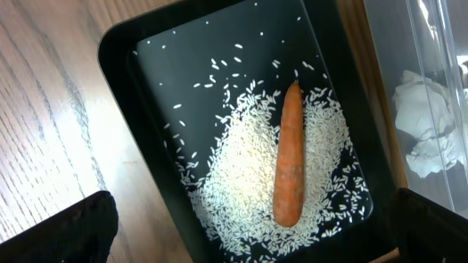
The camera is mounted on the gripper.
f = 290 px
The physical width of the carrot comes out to 2 centimetres.
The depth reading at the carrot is 26 centimetres.
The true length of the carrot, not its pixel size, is 12 centimetres.
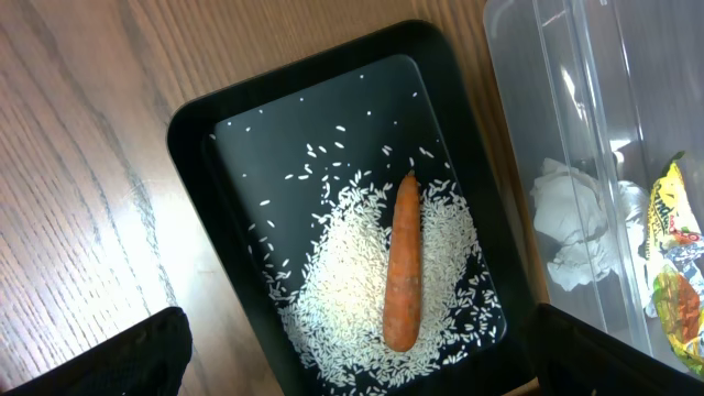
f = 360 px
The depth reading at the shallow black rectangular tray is 25 centimetres.
